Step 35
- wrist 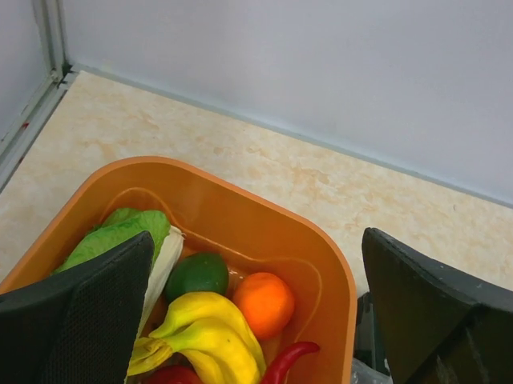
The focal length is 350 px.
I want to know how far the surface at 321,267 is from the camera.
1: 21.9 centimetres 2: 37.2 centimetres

2

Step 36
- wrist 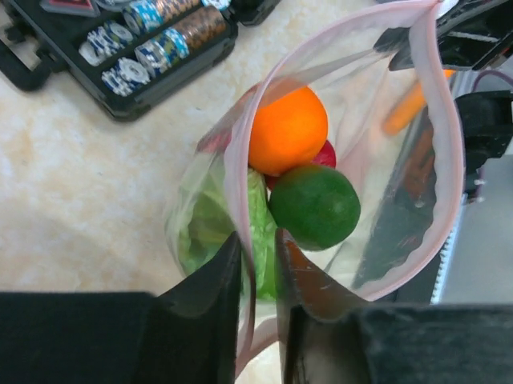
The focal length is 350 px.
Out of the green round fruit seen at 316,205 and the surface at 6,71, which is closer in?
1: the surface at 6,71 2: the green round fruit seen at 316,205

2

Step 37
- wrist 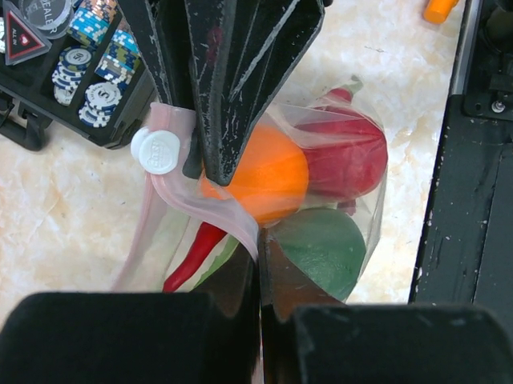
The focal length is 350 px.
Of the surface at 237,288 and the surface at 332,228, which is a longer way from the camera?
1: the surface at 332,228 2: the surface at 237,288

1

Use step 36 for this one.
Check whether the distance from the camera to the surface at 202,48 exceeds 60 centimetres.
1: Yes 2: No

2

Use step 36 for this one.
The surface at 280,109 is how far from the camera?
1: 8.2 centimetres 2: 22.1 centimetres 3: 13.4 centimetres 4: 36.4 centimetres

2

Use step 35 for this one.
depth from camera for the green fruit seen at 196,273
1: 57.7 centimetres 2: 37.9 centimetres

2

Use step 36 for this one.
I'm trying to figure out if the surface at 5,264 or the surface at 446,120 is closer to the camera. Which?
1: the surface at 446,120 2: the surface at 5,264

1

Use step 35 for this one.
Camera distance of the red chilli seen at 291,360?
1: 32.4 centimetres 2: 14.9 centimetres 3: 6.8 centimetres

1

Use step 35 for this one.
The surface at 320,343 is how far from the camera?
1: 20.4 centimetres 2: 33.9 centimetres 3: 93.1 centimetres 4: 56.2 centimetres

2

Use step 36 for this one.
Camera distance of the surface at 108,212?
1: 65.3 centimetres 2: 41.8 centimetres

2

